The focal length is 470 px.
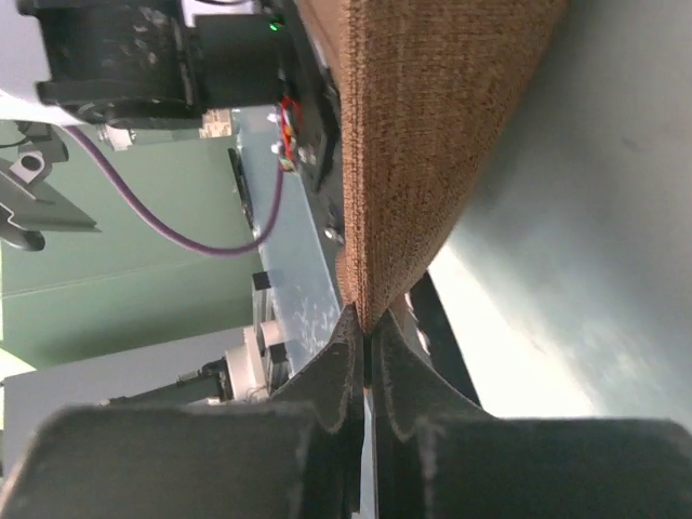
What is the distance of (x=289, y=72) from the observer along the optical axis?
12.79 inches

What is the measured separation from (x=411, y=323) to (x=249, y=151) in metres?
0.57

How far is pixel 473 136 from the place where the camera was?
0.392 feet

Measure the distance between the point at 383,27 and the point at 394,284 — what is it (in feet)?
0.22

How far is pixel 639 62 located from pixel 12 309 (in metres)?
1.93

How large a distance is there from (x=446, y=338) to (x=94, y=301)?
1.74m

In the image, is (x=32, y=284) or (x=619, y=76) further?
(x=32, y=284)

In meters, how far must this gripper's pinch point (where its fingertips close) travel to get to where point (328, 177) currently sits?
0.18

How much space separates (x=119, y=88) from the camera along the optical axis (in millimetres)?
278

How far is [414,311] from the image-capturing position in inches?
8.92

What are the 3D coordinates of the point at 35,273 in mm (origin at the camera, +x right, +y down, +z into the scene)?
(-975, 42, 1515)

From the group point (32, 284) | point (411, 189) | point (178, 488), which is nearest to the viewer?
point (178, 488)

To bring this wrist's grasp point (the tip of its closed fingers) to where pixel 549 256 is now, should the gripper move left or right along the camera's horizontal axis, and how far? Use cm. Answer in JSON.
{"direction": "right", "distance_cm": 5.0}

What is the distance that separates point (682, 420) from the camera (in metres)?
0.10

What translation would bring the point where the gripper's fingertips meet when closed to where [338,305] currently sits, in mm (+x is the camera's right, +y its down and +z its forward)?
(-12, 17, 198)

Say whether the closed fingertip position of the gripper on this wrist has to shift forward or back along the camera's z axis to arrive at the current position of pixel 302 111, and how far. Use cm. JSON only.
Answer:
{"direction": "forward", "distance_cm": 17.5}

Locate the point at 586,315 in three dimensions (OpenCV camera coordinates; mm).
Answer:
(62, 14, 117)

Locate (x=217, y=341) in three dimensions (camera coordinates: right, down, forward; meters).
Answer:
(-0.527, 0.338, 1.964)

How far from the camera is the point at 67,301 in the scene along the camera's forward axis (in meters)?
1.64

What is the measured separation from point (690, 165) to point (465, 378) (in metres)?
0.13

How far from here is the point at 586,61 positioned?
0.10 m

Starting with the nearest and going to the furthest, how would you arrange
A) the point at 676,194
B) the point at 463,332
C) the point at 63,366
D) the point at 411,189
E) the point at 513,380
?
the point at 676,194 → the point at 411,189 → the point at 513,380 → the point at 463,332 → the point at 63,366

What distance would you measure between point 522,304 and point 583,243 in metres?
0.03

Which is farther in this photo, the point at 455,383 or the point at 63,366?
the point at 63,366

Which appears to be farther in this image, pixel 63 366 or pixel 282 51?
pixel 63 366

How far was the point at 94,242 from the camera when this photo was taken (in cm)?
147.7

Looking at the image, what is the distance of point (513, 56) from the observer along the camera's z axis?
11.2 centimetres
